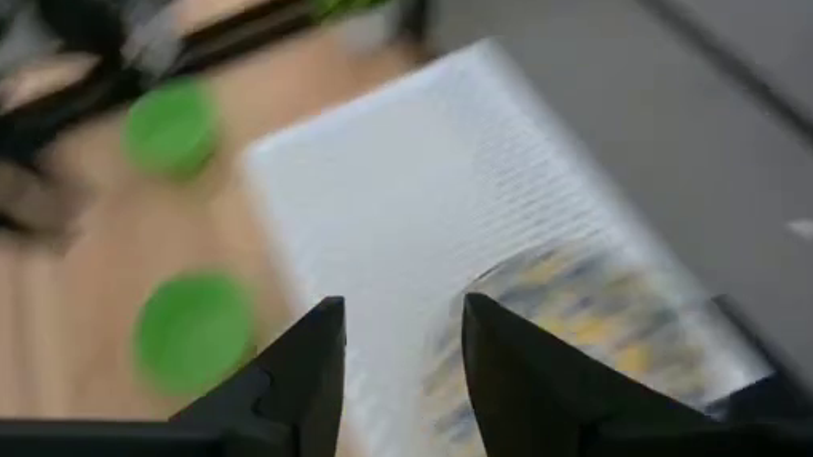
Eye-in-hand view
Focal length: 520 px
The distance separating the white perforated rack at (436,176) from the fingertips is 30.7 cm.
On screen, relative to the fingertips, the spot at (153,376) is lower.
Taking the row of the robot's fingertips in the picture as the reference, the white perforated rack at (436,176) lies above it.
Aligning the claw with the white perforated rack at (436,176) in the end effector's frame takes 5.6 cm right and 5.0 cm down.
